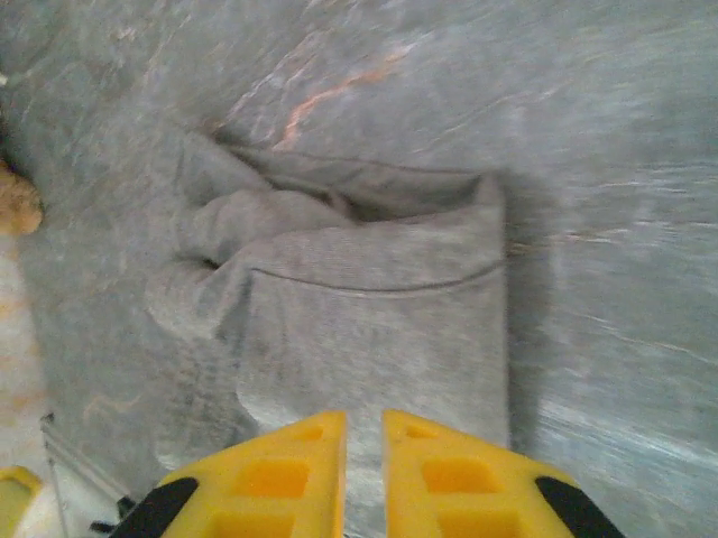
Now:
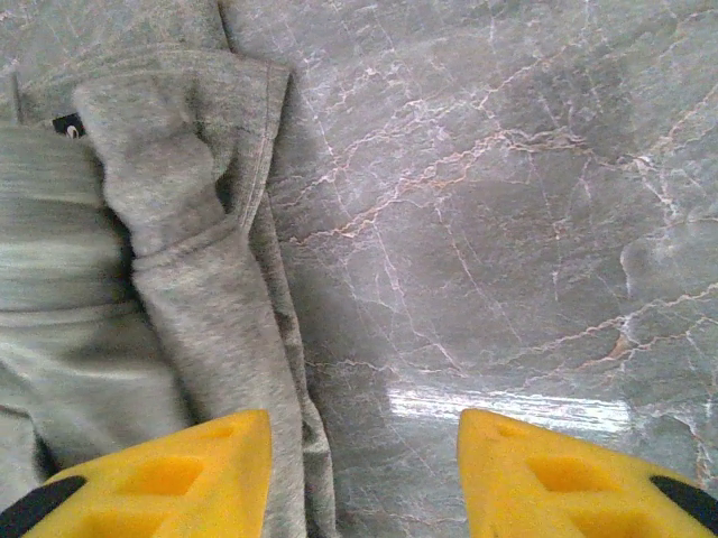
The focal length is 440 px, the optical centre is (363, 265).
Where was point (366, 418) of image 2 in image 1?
[661, 400]
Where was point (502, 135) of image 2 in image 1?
out of view
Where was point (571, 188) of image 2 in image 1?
out of view
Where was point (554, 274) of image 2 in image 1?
out of view
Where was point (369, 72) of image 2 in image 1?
out of view
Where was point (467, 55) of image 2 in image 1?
out of view
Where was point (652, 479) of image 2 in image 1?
on the gripper
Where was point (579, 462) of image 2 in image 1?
on the gripper
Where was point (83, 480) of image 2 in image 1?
on the gripper
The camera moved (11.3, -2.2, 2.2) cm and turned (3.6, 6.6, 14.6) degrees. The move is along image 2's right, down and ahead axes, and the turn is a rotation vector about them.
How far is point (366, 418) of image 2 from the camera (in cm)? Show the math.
In image 1: (661, 400)
Lens distortion: small
With the camera's turn undone = (661, 400) rotated by (-3.6, -6.6, -14.6) degrees = (622, 350)
Shift in x = 622 - 366 = 256 px
Pixels from centre = 622 - 363 = 259 px
Depth = (focal length · move right - pixels from centre · move ahead) / shift = (440 · 11.3 - 259 · 2.2) / 256 = (4972 - 569.8) / 256 = 4402.2 / 256 = 17.2 cm
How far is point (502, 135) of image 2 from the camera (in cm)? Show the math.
In image 1: out of view, so can't triangulate
Depth by eye ≈ 12.0 cm
